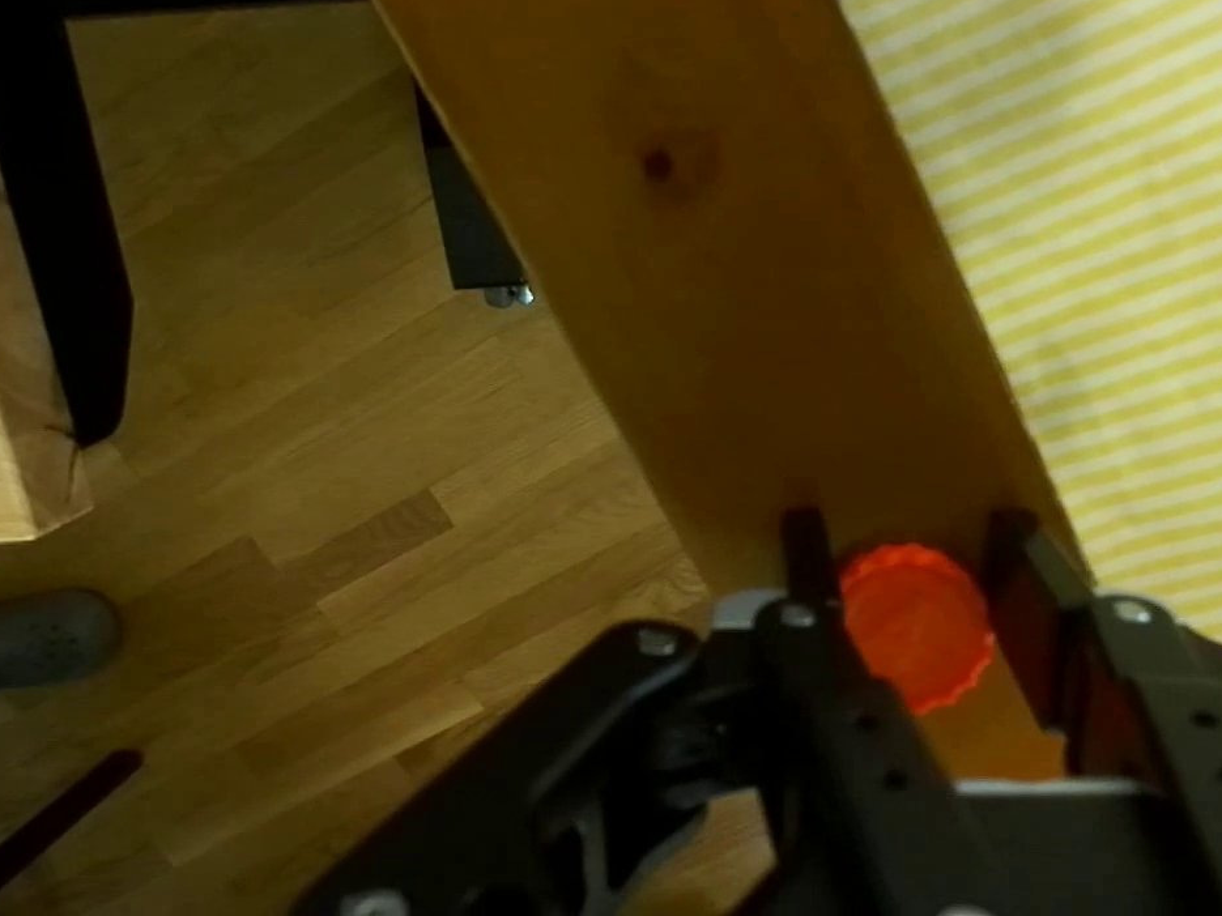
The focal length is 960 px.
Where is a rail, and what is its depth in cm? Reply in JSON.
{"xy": [788, 276], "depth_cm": 15.8}
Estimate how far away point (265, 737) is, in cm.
123.0
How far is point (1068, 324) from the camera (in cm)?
26.3
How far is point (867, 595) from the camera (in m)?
0.166
